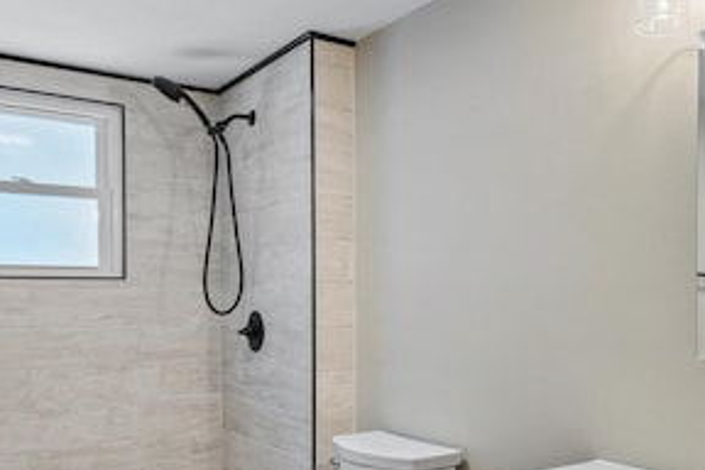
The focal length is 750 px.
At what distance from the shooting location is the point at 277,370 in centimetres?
308

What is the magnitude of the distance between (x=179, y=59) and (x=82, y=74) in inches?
17.8

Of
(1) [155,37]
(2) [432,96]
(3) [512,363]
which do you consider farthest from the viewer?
(1) [155,37]

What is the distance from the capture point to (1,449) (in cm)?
309

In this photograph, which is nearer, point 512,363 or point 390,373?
point 512,363

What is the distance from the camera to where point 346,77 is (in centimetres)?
297

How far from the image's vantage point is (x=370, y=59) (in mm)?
2884

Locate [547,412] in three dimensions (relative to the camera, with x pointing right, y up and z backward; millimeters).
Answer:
(537, -488, -1999)

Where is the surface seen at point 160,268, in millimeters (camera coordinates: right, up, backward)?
(-860, -158, -3490)

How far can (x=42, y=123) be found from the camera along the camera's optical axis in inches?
131

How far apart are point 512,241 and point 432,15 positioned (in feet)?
2.85

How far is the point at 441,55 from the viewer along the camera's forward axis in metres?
2.49

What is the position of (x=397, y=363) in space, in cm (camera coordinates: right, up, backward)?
(17, -46, -264)

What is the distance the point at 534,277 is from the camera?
207cm

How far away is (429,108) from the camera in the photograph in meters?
2.54

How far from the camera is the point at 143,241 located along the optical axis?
11.3 feet

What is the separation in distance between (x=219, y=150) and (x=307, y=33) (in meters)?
0.93

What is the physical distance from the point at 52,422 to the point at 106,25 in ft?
5.29

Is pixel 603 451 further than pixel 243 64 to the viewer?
No

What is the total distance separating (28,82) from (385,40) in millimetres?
1532

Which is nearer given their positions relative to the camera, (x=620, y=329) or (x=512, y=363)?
(x=620, y=329)

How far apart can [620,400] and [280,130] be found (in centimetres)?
184

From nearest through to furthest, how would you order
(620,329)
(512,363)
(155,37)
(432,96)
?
1. (620,329)
2. (512,363)
3. (432,96)
4. (155,37)
